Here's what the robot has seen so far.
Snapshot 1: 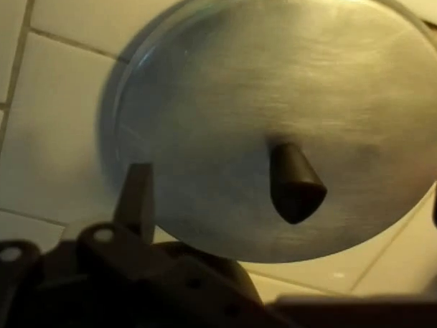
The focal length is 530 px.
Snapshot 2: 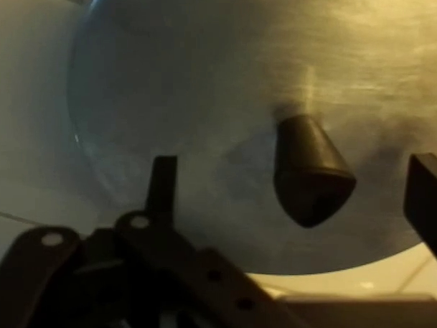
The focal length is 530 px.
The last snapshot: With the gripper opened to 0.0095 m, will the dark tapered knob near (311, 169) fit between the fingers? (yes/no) No
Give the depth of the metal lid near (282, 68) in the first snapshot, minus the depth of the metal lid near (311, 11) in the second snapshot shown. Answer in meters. 0.063 m
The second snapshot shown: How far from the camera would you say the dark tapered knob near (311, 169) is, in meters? 0.135 m
